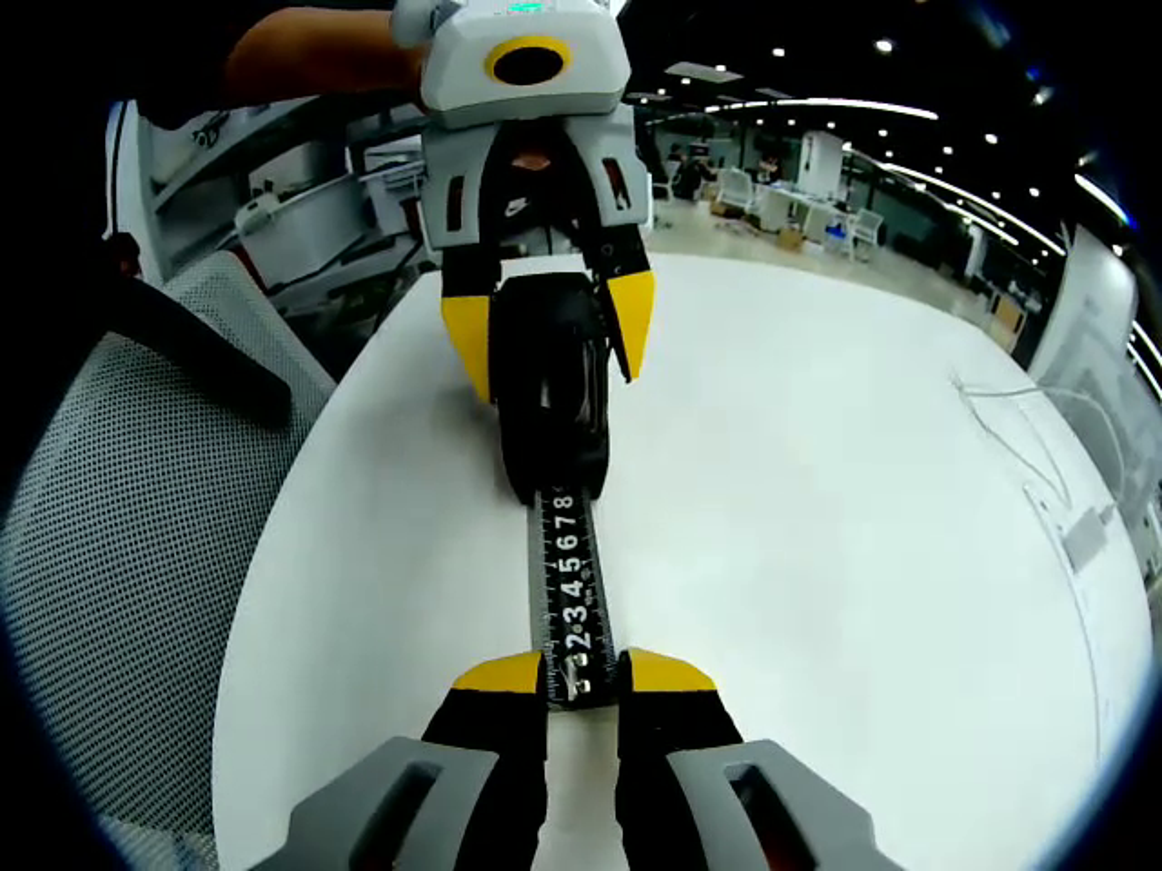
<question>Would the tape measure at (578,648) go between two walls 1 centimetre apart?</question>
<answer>No</answer>
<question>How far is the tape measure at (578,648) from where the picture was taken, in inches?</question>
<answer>4.6 inches</answer>
